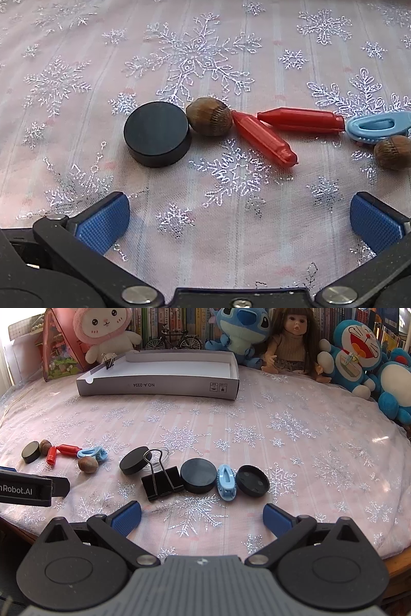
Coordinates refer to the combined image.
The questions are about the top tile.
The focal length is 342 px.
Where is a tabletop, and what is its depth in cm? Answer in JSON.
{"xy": [71, 41], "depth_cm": 22.2}
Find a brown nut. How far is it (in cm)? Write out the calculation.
Pixel: (210, 116)
Edge pixels: (186, 117), (232, 117)
Span in pixels = 232 − 186 = 46 px
Real span ≈ 2.3 cm
Distance = focal length × real span / span in pixels = 342 × 2.3 / 46 = 17.1 cm
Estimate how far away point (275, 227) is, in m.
0.145
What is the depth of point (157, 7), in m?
0.247
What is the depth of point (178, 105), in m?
0.188
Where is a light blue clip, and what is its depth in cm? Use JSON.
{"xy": [378, 126], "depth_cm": 16.8}
